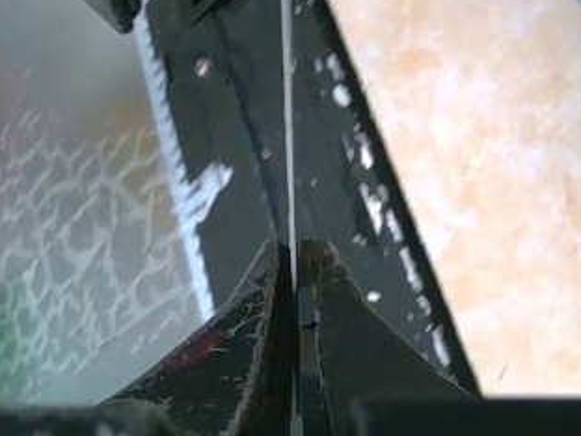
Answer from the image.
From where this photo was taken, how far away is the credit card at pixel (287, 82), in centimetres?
39.9 centimetres

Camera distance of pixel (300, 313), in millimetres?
107 millimetres

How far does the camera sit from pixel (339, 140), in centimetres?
37.2 centimetres

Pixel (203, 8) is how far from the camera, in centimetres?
44.4 centimetres

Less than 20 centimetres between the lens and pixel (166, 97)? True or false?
false

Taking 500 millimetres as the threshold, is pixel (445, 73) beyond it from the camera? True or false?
false

